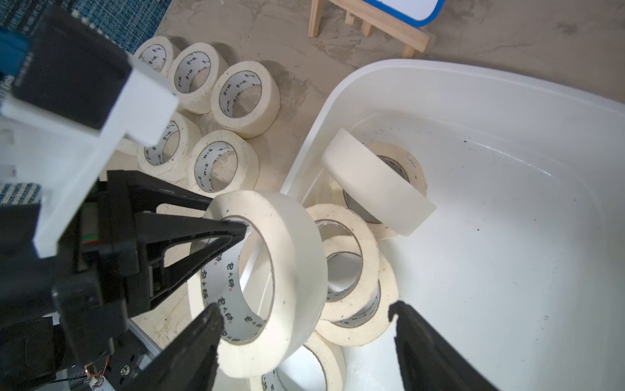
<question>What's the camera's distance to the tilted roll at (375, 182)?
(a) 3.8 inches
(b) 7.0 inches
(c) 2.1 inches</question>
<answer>(b)</answer>
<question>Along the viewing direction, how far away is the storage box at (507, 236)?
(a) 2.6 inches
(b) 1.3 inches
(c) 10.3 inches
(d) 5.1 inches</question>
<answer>(c)</answer>
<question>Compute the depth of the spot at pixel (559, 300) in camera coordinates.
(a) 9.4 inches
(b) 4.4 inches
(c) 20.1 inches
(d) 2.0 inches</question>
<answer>(a)</answer>
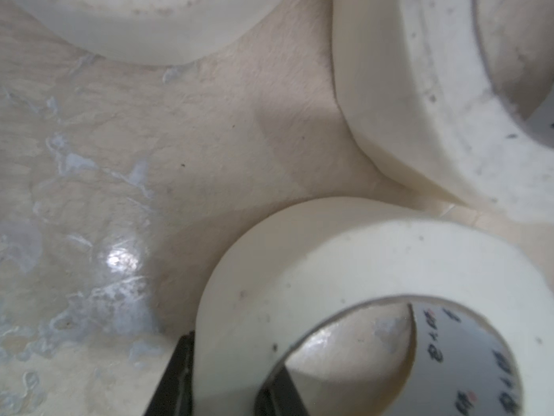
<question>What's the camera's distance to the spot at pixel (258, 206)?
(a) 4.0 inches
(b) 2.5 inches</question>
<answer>(a)</answer>
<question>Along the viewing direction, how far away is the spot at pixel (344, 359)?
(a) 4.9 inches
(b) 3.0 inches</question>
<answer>(a)</answer>
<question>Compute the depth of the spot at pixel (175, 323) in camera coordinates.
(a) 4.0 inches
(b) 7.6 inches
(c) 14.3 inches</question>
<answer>(a)</answer>
